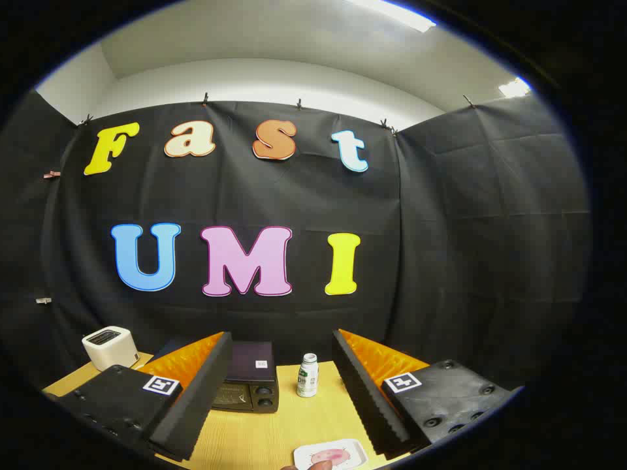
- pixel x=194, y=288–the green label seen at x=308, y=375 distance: 558 millimetres
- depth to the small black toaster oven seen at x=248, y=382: 343 millimetres
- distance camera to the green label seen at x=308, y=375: 460 millimetres
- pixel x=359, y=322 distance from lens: 921 millimetres
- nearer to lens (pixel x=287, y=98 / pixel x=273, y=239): Pixel x=273, y=239
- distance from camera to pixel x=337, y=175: 977 millimetres
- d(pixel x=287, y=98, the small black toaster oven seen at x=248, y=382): 1461 millimetres
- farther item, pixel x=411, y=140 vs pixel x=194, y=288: Pixel x=411, y=140
